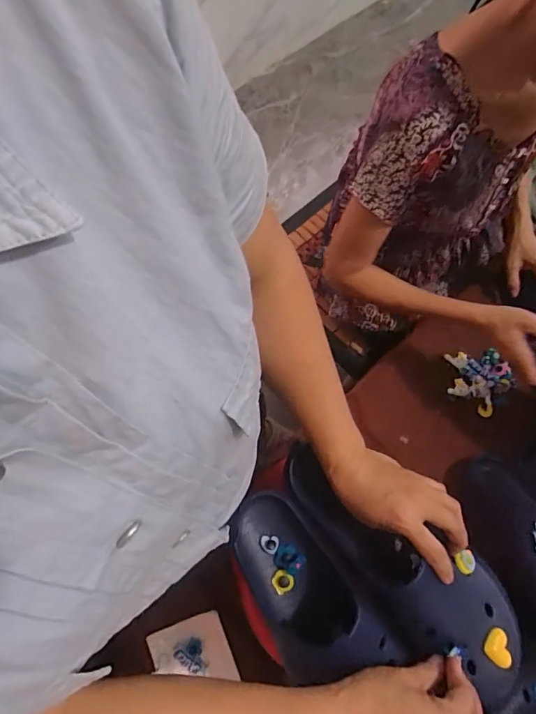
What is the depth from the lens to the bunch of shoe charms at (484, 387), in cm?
81.8
